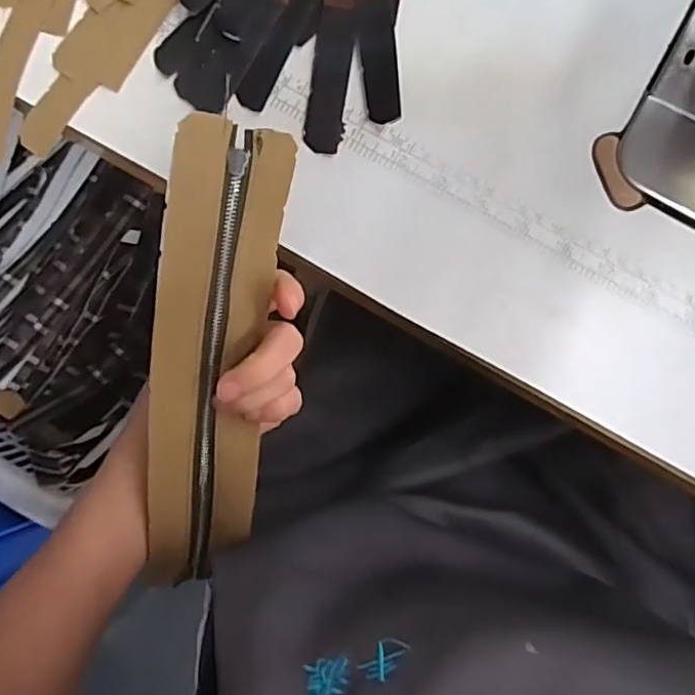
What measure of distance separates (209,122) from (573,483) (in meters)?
0.39

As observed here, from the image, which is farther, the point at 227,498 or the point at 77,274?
the point at 77,274

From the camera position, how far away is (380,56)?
12.67 inches

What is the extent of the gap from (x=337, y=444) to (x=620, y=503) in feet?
0.75

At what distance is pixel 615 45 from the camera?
1.090 ft

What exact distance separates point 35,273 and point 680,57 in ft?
1.62

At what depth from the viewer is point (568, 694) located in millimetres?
225

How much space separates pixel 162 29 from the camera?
324 millimetres

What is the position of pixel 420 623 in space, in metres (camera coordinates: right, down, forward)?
(0.029, 0.109, 0.249)

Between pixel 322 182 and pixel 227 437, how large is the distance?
145 millimetres

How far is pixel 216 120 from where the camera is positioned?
0.785 ft

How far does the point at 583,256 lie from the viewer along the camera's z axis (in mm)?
323

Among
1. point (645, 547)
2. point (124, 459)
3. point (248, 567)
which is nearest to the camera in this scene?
point (248, 567)

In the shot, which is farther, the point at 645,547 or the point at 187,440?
the point at 645,547

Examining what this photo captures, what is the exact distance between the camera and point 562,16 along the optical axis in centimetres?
33.5

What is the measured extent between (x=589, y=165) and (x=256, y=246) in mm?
191

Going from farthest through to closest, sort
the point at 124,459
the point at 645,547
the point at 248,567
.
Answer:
the point at 645,547 > the point at 124,459 > the point at 248,567

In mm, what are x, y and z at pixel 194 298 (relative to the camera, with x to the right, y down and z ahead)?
(-71, -23, 271)

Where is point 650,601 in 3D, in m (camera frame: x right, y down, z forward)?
(0.213, 0.177, 0.443)

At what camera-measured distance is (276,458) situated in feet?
1.71

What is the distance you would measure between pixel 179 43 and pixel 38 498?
316 millimetres

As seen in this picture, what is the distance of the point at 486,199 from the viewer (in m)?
0.32

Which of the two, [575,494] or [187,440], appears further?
[575,494]
